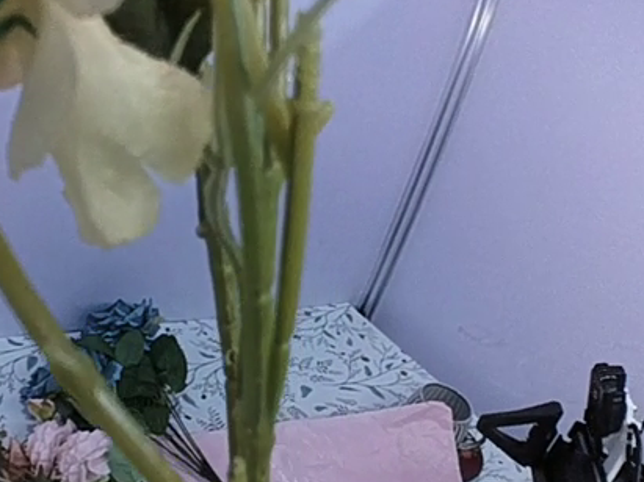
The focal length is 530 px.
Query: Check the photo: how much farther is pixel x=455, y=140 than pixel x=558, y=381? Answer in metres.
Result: 0.150 m.
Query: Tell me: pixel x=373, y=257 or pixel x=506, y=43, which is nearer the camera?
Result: Pixel x=506, y=43.
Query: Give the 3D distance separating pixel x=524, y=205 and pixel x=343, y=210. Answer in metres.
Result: 0.317 m.
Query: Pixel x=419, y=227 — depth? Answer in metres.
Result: 1.043 m.
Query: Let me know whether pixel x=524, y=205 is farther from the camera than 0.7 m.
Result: Yep.
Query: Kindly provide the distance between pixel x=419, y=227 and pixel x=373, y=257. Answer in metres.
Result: 0.110 m.
